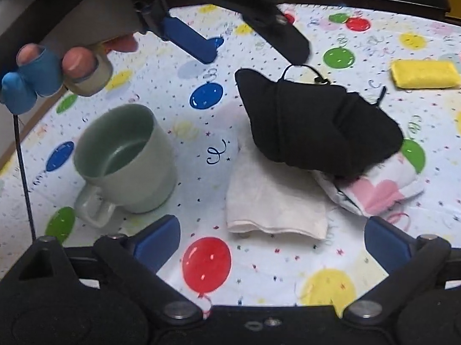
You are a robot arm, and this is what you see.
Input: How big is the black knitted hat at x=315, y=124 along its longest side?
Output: 0.139 meters.
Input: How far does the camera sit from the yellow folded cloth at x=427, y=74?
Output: 0.335 meters.
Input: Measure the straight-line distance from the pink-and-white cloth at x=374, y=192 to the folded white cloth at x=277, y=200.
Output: 0.075 meters.
